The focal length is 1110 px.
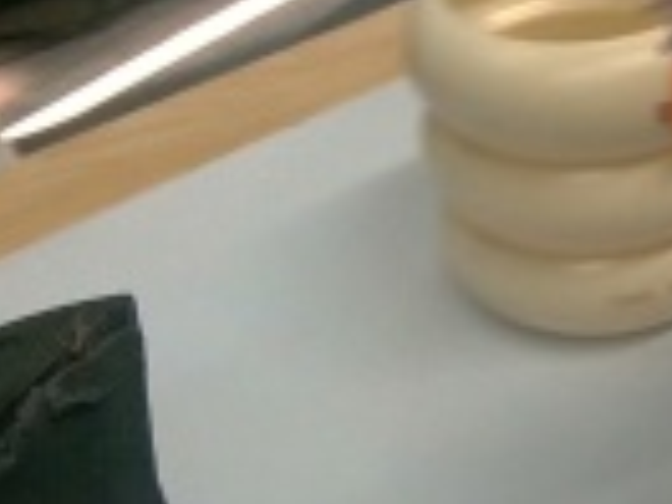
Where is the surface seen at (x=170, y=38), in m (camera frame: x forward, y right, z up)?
(1.952, -0.260, 0.352)

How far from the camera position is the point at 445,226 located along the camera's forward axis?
0.350 metres

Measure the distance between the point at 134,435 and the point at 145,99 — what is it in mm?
1746

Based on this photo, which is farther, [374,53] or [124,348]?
[374,53]

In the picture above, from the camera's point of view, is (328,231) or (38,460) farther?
(328,231)

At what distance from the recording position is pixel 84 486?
83mm

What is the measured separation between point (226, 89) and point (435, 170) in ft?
0.761

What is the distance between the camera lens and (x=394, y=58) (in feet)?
1.748

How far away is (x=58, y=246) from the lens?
0.433 m

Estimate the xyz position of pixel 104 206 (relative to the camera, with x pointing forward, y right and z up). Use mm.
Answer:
(480, -90, 18)

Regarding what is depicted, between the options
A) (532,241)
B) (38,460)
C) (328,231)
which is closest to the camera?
(38,460)

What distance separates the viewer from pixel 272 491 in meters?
0.316

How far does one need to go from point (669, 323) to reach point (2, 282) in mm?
235

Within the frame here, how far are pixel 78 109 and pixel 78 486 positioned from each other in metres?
1.789

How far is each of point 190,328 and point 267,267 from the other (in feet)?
0.115

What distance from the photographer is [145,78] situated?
184.8 cm

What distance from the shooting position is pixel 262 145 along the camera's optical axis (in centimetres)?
46.0

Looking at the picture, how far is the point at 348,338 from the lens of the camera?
358mm

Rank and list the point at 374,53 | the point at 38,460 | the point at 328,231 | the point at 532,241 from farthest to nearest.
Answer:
the point at 374,53 → the point at 328,231 → the point at 532,241 → the point at 38,460

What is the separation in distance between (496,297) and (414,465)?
59 mm

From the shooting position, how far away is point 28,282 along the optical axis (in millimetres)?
419

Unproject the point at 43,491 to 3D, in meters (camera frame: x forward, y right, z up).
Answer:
(0.079, -0.019, -0.016)
